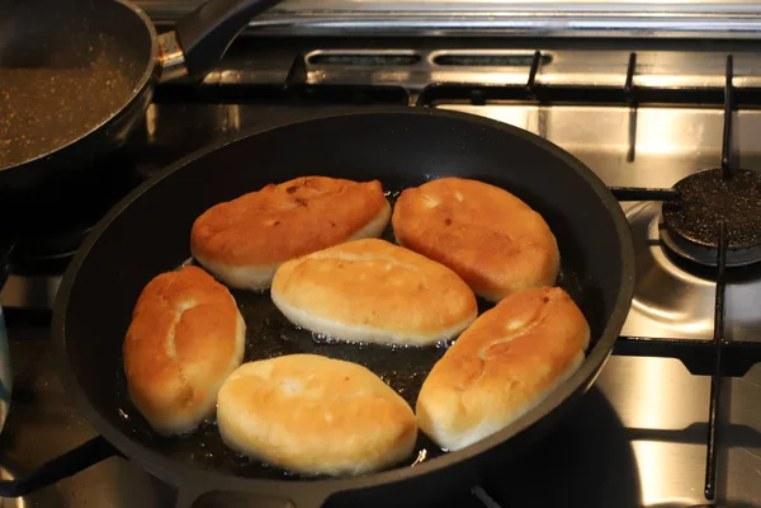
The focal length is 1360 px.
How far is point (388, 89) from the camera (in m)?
0.860
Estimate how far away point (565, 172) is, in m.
0.735
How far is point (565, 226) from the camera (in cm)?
74.3
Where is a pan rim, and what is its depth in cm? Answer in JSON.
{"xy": [381, 478], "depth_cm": 58.1}
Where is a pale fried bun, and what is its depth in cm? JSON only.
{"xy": [373, 295], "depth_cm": 69.8}
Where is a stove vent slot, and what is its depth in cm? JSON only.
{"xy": [488, 60], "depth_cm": 89.8}
